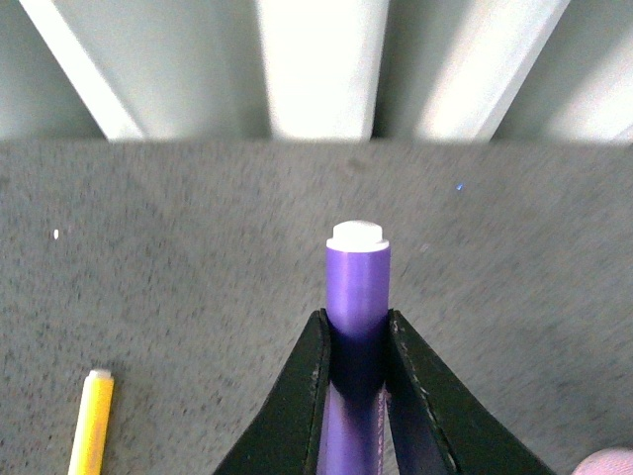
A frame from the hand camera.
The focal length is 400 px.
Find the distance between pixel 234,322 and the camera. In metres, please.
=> Roughly 0.259 m from the viewpoint.
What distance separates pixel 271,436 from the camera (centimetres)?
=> 6.1 cm or so.
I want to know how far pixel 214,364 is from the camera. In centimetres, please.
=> I'd say 24.5 cm.
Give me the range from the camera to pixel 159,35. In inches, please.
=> Maybe 10.1 in.
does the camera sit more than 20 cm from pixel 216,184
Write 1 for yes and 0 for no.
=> 1
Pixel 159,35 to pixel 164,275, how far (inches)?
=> I'd say 6.3 in.
